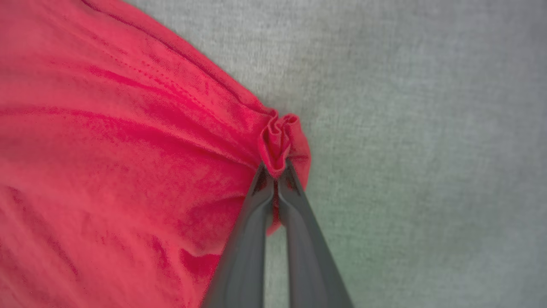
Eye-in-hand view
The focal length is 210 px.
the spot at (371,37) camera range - 0.09 m.
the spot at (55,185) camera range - 0.10 m.
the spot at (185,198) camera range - 0.10 m.
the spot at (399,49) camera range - 0.09 m.
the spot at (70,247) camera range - 0.11 m.
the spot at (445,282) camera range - 0.11 m.
